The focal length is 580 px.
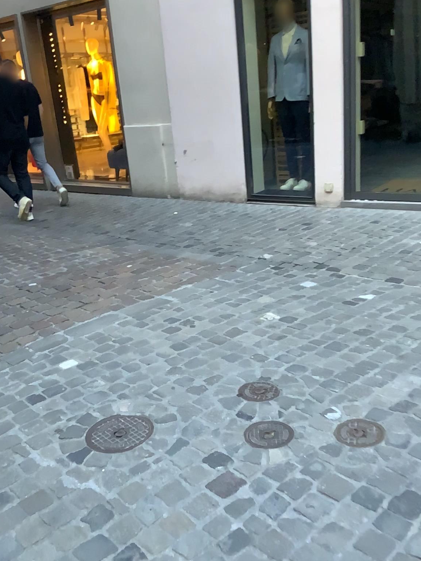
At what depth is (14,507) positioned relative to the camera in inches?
73.9

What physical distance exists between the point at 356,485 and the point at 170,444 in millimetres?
676

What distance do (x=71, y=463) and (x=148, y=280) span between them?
6.63 ft

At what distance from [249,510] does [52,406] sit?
1.06 meters

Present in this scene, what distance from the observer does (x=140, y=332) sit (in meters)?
3.12

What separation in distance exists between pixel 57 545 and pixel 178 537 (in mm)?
355

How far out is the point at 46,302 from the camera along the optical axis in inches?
146

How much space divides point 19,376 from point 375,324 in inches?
69.6

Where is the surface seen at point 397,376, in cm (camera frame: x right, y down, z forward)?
(78, 40, 242)

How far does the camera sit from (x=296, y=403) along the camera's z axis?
7.50 feet

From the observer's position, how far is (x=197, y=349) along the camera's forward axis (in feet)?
9.38

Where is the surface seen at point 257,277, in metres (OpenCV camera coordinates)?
(0.31, -0.02, 3.87)

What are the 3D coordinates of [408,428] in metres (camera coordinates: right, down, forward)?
(0.70, 0.53, 2.06)

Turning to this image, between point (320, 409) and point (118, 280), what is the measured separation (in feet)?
6.99

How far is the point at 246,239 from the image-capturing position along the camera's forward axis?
4889 mm

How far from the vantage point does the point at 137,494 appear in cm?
187

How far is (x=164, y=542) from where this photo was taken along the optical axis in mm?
1657

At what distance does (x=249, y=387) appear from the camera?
2447mm
